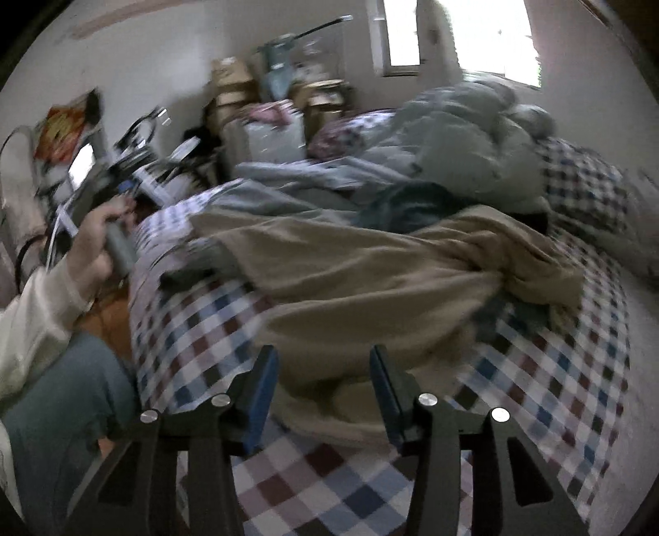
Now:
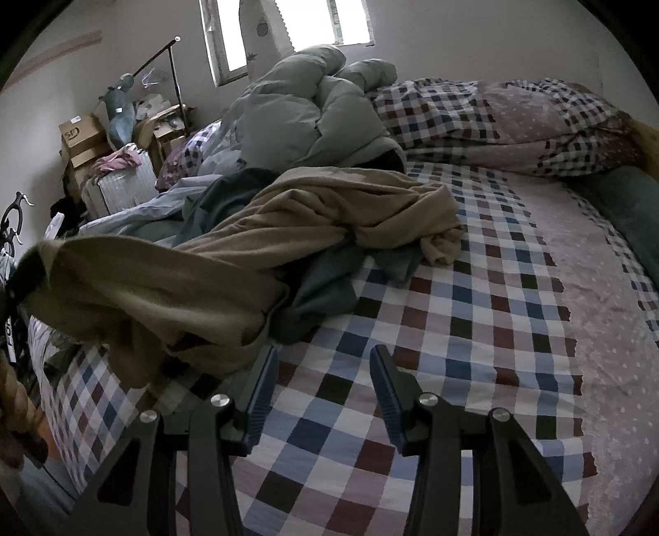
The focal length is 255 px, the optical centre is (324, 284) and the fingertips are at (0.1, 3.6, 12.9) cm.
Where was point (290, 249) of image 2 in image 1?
[476, 280]
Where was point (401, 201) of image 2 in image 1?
[550, 269]
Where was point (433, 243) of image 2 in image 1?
[558, 313]
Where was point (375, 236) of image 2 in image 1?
[522, 289]
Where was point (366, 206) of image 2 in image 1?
[525, 263]
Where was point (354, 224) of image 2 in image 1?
[512, 274]
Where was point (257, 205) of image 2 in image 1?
[456, 229]
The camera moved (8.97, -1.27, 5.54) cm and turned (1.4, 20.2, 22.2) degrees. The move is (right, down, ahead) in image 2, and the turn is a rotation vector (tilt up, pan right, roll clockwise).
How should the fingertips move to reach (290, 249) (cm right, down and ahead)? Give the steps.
In image 1: (476, 280)
Lens distortion: too large to triangulate
Depth ≈ 23.8 cm
Right of the camera ≈ -3.3 cm
Down from the camera ≈ -3.4 cm
Offset = (right, down, depth) − fingertips = (-3.3, -3.4, 23.8) − (0.1, 3.6, 12.9) = (-3.4, -7.0, 10.9) cm
Between the fingers? no
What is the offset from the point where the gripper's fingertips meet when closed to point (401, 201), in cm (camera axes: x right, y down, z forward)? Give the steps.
In image 1: (550, 269)
Lens distortion: too large to triangulate
Depth ≈ 29.0 cm
Right of the camera ≈ 9.4 cm
Down from the camera ≈ -10.3 cm
Offset = (right, down, depth) − fingertips = (9.4, -10.3, 29.0) − (0.1, 3.6, 12.9) = (9.3, -13.9, 16.1) cm
Between the fingers? no
